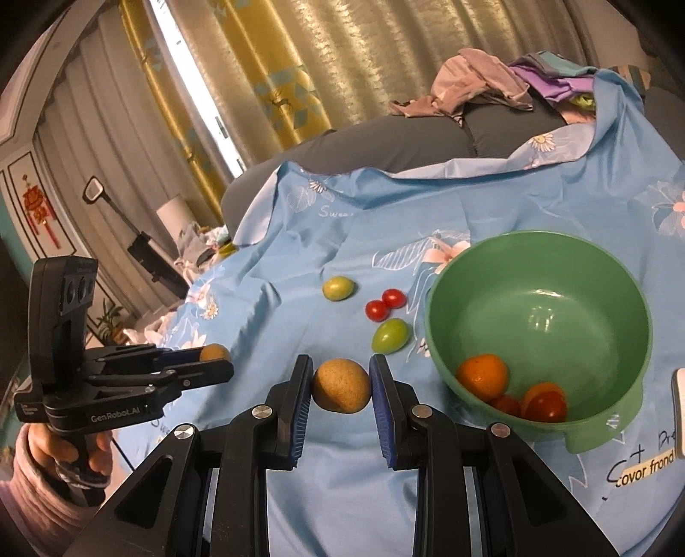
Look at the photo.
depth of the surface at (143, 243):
1146 mm
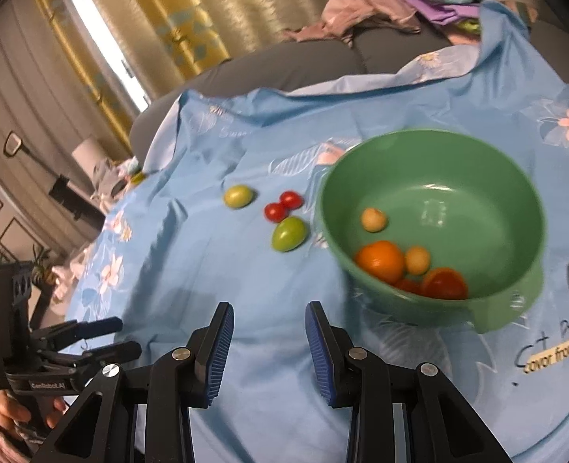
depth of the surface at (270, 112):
564 mm
